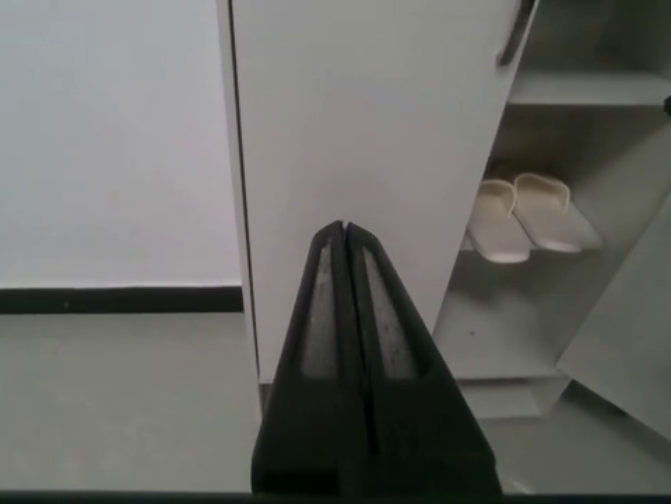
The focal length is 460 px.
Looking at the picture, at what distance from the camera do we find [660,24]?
2.000ft

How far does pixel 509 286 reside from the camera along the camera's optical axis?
3.070 feet

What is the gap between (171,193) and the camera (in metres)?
0.81

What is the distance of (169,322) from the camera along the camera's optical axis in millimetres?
971

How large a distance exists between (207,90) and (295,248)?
1.096 feet

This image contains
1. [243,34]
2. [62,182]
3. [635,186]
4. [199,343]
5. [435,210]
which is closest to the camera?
[243,34]

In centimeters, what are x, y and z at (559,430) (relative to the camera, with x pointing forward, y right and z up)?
(88.4, 42.0, -33.6)

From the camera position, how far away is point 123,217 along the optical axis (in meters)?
0.83

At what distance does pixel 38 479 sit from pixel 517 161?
982 mm

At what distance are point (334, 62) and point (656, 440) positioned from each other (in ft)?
3.04

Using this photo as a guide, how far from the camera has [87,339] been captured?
3.043 ft

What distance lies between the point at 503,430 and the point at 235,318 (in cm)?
57.6

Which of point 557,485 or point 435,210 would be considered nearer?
point 435,210

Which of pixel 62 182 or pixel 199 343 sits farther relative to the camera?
pixel 199 343

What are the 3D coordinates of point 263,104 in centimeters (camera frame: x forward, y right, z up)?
(41.8, -6.7, 13.5)

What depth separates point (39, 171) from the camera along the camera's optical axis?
29.95 inches

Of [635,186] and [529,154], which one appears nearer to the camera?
[635,186]

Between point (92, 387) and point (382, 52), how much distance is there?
81.0 cm

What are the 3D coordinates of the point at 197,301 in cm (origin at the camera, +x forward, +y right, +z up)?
(97.2, -29.8, -10.7)

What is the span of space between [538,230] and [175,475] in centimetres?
70.8

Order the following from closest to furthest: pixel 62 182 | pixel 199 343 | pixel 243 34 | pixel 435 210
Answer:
pixel 243 34 < pixel 435 210 < pixel 62 182 < pixel 199 343

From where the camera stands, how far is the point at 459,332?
2.774 ft

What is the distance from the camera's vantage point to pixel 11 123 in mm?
704
